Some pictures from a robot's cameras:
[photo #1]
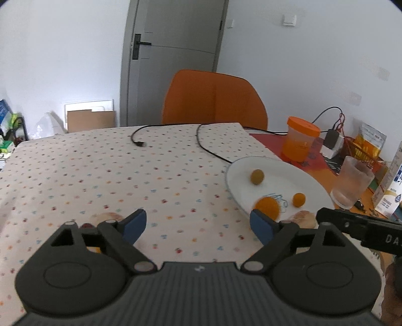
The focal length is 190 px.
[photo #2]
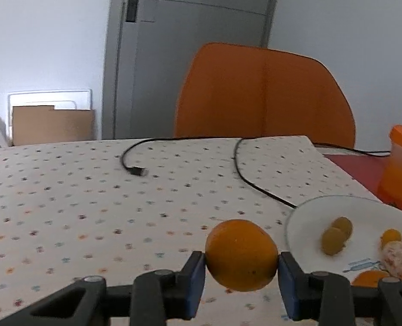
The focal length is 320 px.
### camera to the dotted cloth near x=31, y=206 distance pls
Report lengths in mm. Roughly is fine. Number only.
328

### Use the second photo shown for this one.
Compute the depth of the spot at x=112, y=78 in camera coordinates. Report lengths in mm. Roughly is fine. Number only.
1578

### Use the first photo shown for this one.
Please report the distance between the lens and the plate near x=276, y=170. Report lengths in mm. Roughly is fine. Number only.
364

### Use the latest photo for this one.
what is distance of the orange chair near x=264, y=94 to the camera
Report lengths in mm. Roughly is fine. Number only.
784

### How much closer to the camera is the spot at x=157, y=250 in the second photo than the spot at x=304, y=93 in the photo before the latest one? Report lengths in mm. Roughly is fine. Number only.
562

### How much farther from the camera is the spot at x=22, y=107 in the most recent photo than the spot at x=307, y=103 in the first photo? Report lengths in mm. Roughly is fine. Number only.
593

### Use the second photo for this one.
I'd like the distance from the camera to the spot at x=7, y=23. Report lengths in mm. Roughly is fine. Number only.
1291

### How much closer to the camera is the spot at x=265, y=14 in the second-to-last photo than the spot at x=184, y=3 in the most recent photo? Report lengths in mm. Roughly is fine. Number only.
578

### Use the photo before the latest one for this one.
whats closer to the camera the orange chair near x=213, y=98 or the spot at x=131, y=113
orange chair near x=213, y=98

